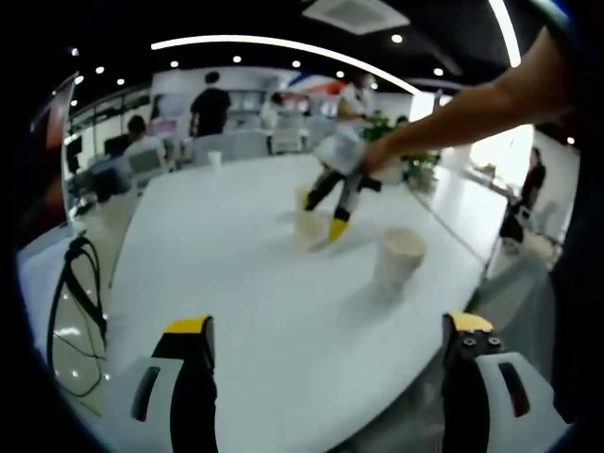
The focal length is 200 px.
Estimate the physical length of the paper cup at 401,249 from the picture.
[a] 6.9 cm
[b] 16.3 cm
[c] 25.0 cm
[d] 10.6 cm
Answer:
[d] 10.6 cm
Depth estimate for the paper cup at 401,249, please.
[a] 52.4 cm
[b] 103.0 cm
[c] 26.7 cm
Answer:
[c] 26.7 cm
